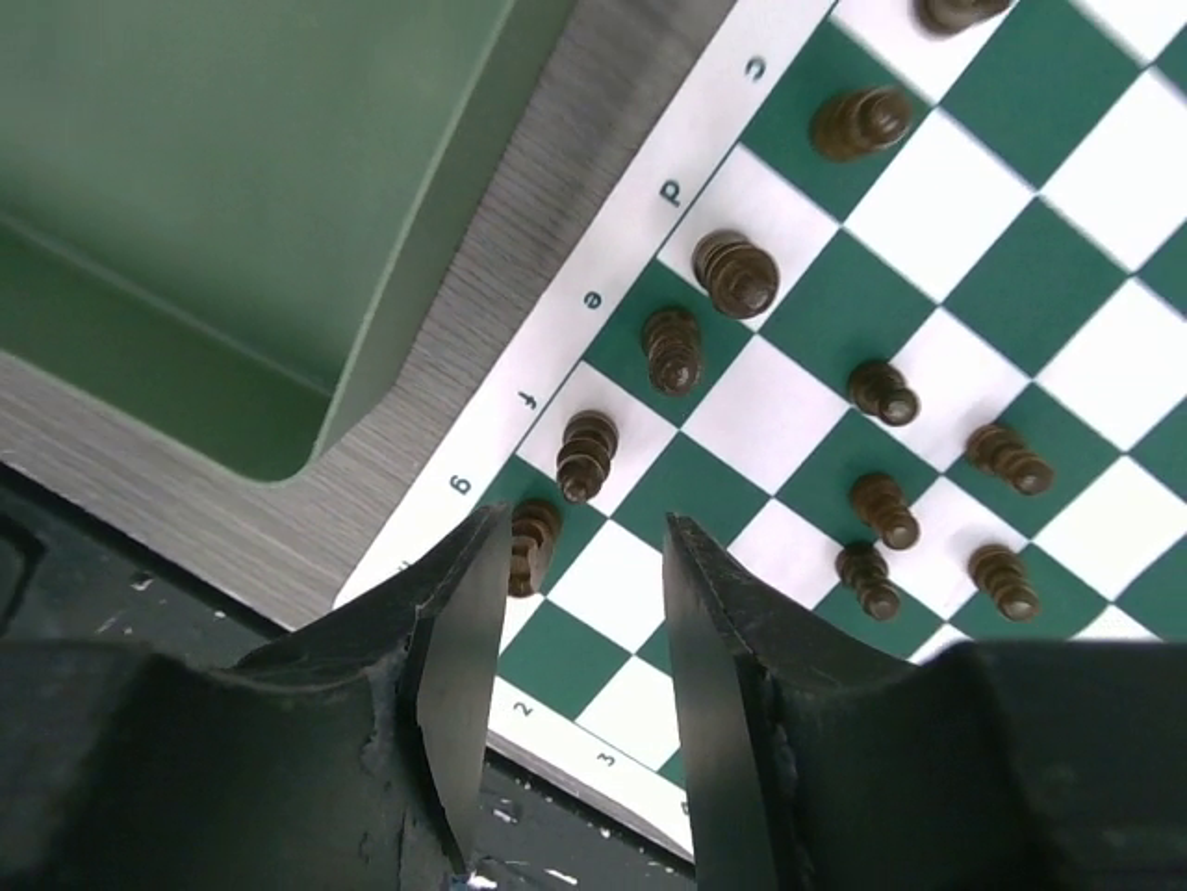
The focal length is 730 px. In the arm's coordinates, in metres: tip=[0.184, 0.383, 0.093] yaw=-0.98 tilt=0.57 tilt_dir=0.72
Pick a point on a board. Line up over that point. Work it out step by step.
Board: pixel (928, 205)
Where the gripper would land: (600, 460)
Error right in the picture: about 0.087 m
Error up in the picture: about 0.065 m
Picture right, in the arm's axes = (cos(yaw), sin(yaw)) = (cos(-0.98), sin(-0.98)) = (0.557, -0.830)
Picture up, in the arm's axes = (-sin(yaw), cos(yaw)) = (0.830, 0.557)
Move = error right * picture right + error up * picture up = 0.087 * (0.557, -0.830) + 0.065 * (0.830, 0.557) = (0.102, -0.036) m
Goal = tip + move = (0.184, 0.383) + (0.102, -0.036) = (0.286, 0.347) m
Length of the move = sqrt(0.102^2 + (-0.036)^2) = 0.108 m
Lined up before the move (within 0.02 m)? 0.108 >= 0.02, so no
